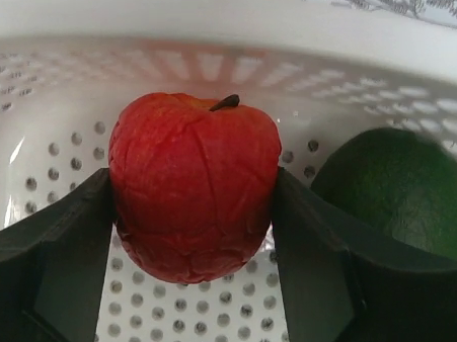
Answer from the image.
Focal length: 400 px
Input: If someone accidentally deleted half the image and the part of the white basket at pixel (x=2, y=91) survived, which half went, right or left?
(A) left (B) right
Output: (B)
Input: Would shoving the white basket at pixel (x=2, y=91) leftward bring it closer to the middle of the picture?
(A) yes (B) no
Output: (B)
